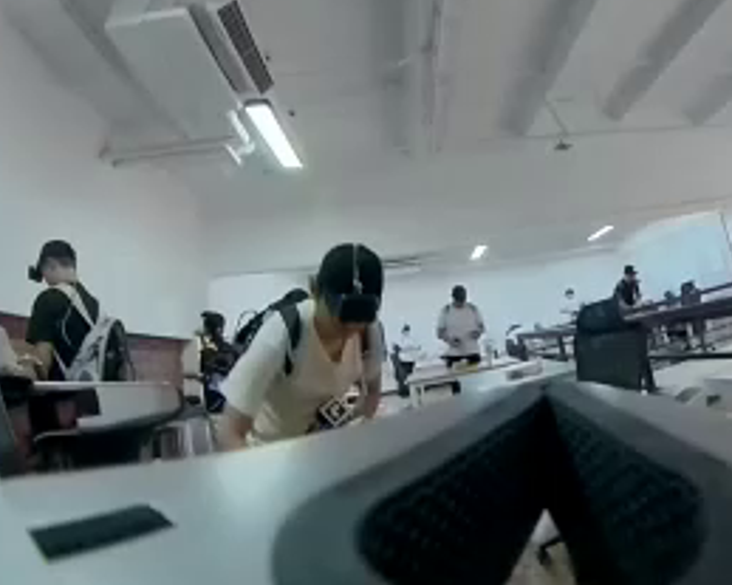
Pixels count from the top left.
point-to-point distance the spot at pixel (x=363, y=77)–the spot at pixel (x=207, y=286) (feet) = 10.0
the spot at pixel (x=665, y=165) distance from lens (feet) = 14.8
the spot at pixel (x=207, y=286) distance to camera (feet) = 17.4
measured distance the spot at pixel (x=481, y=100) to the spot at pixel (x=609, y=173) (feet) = 6.7
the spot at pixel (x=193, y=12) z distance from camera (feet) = 6.7
